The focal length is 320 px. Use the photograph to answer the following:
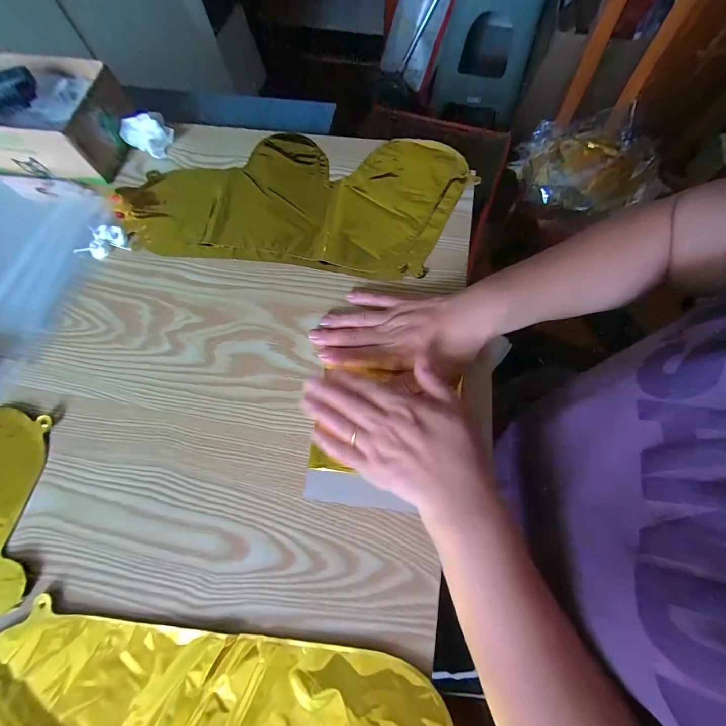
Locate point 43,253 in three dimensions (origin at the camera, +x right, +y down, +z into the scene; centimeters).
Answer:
(-39.5, -13.6, 40.2)

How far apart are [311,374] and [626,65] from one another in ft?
3.119

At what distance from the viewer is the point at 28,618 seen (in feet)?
0.865

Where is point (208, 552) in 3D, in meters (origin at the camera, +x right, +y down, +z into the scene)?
(-0.132, 0.163, 0.278)

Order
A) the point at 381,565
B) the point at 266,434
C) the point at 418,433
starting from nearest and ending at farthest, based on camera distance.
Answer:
1. the point at 418,433
2. the point at 381,565
3. the point at 266,434

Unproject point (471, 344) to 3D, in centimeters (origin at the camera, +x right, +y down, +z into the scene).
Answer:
(9.8, -1.7, 29.5)

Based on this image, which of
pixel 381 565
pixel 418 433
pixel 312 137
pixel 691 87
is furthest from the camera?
pixel 691 87

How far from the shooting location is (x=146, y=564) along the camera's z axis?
277 millimetres

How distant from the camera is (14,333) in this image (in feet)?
1.196

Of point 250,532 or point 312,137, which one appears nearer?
point 250,532

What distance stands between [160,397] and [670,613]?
396 millimetres

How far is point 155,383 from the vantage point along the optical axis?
0.334 meters

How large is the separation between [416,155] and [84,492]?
1.719 feet

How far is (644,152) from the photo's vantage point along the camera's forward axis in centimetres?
68.9

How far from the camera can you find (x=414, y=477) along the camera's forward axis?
23.1 cm

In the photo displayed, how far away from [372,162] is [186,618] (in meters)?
0.514

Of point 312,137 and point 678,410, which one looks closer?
point 678,410

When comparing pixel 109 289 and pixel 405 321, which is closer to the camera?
pixel 405 321

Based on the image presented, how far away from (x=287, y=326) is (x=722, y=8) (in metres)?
1.012

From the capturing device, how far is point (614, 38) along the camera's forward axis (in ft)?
2.144

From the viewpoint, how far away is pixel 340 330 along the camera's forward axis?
0.331 meters

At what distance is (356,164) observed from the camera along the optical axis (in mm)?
425

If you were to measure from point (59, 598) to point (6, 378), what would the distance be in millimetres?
228
